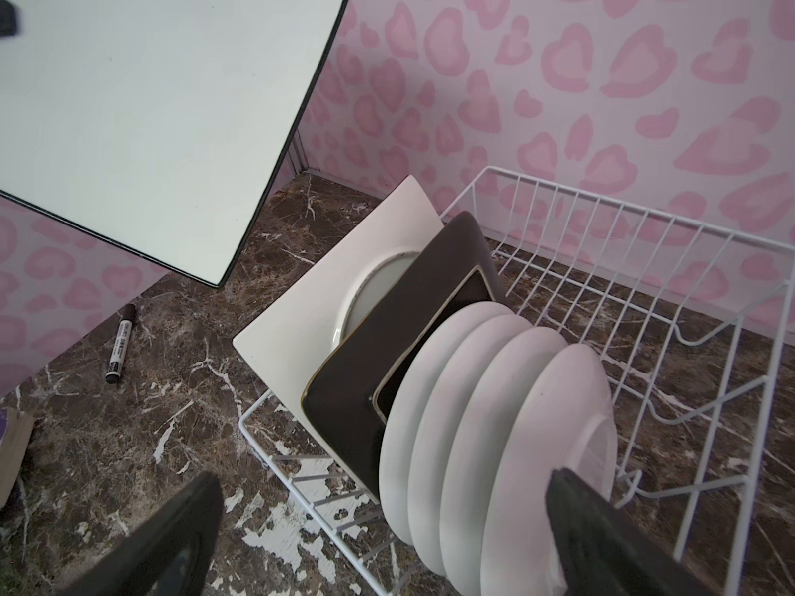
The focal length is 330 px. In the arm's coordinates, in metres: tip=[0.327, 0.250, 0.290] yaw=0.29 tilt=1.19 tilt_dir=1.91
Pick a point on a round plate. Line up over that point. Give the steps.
Round plate: at (489, 338)
Spot straight below the gripper: (423, 573)
Error right in the picture ~ 0.066 m
Error up in the picture ~ 0.113 m
Picture right, in the arm's axes = (cos(yaw), sin(yaw)) = (cos(0.29), sin(0.29)) = (0.958, 0.286)
Picture up, in the arm's axes = (-sin(yaw), cos(yaw)) = (-0.286, 0.958)
Move = error right * picture right + error up * picture up = 0.066 * (0.958, 0.286) + 0.113 * (-0.286, 0.958) = (0.031, 0.127) m
New position = tip + move = (0.327, 0.250) + (0.031, 0.127) = (0.358, 0.377) m
Length of the move = sqrt(0.031**2 + 0.127**2) = 0.131 m
Lined up before the move (within 0.02 m)? 0.131 >= 0.02, so no
